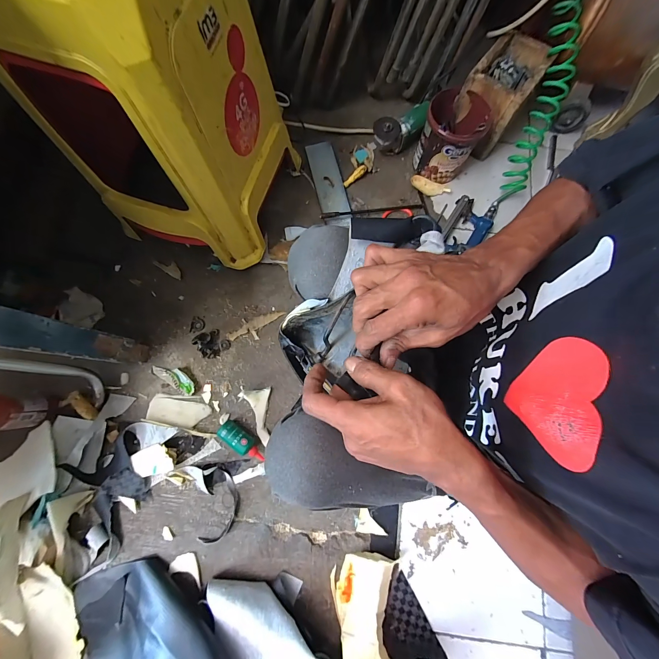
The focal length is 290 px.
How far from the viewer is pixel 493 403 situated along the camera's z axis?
0.30 m

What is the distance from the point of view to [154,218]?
586mm

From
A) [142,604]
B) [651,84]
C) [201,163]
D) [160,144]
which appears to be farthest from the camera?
[651,84]

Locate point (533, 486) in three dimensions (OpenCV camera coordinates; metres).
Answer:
(0.182, 0.140, 0.262)

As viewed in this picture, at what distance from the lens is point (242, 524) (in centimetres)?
61.6

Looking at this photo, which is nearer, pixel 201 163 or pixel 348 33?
pixel 201 163

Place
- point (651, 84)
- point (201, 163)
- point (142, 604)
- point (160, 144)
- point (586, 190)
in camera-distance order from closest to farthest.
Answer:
1. point (586, 190)
2. point (160, 144)
3. point (201, 163)
4. point (142, 604)
5. point (651, 84)

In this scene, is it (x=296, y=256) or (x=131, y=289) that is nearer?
(x=296, y=256)

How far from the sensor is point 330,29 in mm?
667

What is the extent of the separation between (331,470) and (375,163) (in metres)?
0.81

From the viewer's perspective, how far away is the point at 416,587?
22.97 inches

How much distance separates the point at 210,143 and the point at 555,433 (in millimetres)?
561

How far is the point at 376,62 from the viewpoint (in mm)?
1054

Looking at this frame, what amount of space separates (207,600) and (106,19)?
0.87 meters

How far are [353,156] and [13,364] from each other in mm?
861

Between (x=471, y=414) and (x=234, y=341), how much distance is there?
1.731ft

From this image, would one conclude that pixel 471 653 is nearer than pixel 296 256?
No

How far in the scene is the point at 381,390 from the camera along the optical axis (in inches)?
9.80

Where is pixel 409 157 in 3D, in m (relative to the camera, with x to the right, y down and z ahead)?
(0.226, -0.482, 0.826)

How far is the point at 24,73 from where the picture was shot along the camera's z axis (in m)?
0.37

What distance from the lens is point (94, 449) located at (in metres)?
0.62

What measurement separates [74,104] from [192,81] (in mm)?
175

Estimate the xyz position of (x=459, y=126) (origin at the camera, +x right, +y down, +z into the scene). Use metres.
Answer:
(0.331, -0.519, 0.750)
